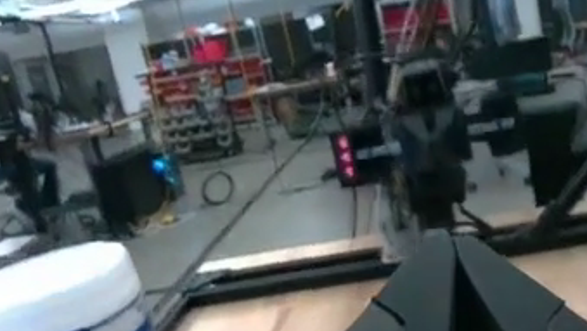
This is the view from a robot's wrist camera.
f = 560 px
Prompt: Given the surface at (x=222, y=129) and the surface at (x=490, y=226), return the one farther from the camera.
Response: Ranking the surface at (x=222, y=129) and the surface at (x=490, y=226) by depth, the farther comes out as the surface at (x=222, y=129).

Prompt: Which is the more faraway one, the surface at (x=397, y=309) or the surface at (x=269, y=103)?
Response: Of the surface at (x=397, y=309) and the surface at (x=269, y=103), the more distant from the viewpoint is the surface at (x=269, y=103).

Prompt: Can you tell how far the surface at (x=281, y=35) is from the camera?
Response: The camera is separated from the surface at (x=281, y=35) by 16.9 feet.

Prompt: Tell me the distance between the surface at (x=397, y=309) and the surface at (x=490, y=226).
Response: From the surface at (x=397, y=309) to the surface at (x=490, y=226) it is 2.6 feet.

